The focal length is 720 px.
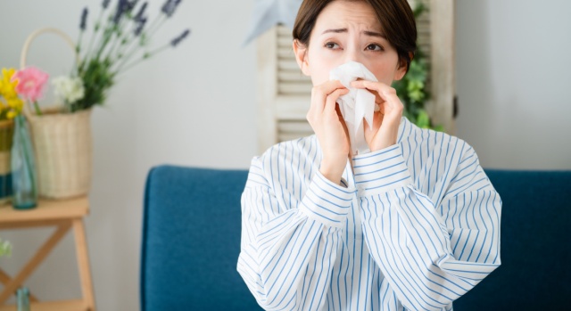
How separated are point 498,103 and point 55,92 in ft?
4.23

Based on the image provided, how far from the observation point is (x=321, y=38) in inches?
50.5

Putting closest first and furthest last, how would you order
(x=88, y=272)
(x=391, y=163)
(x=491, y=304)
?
(x=391, y=163) → (x=491, y=304) → (x=88, y=272)

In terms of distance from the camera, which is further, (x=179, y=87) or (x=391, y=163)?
(x=179, y=87)

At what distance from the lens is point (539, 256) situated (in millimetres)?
1765

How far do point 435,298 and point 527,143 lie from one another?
45.4 inches

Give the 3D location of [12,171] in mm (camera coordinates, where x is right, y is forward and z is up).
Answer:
(-752, 1988, -44)

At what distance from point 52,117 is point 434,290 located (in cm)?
127

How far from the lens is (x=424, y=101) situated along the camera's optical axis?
81.1 inches

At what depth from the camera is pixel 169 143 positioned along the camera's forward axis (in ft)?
7.79

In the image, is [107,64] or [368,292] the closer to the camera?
[368,292]

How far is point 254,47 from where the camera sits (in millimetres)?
2305

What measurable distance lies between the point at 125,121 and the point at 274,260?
1.32 meters

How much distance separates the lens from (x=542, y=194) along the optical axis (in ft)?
5.85

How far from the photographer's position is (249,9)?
7.50ft

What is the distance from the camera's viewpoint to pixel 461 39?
2.15 m

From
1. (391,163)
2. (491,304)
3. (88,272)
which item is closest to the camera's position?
(391,163)

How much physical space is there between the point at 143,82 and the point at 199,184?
0.60 metres

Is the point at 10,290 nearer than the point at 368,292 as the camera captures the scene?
No

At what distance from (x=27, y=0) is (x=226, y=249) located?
109 centimetres

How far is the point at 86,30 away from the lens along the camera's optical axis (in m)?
2.30

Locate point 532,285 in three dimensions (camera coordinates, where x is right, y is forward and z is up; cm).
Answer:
(60, 176, -32)

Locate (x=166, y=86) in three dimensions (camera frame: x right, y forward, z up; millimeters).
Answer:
(-386, 2340, 222)
